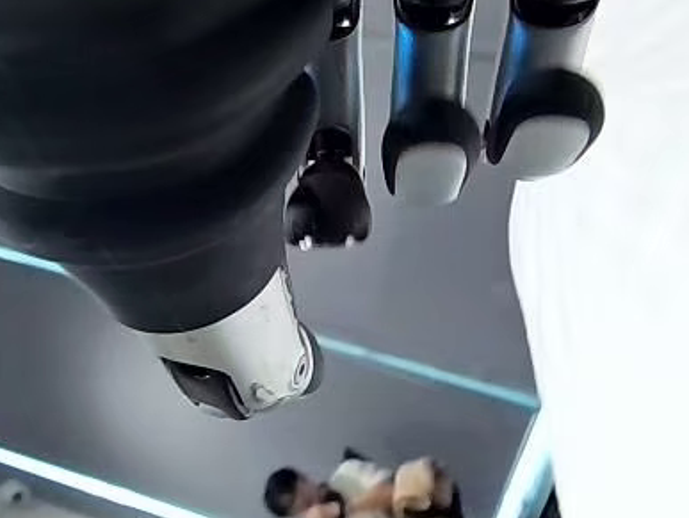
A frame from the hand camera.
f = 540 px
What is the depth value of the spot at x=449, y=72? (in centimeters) About 11.7 centimeters.
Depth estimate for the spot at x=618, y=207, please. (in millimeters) About 474 millimeters.
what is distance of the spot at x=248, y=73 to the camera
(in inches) About 2.3 inches.
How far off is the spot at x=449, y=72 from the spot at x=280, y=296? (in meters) About 0.065 meters.
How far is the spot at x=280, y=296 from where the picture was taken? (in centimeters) About 13.2 centimeters.
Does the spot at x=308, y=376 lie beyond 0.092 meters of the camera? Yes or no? Yes.
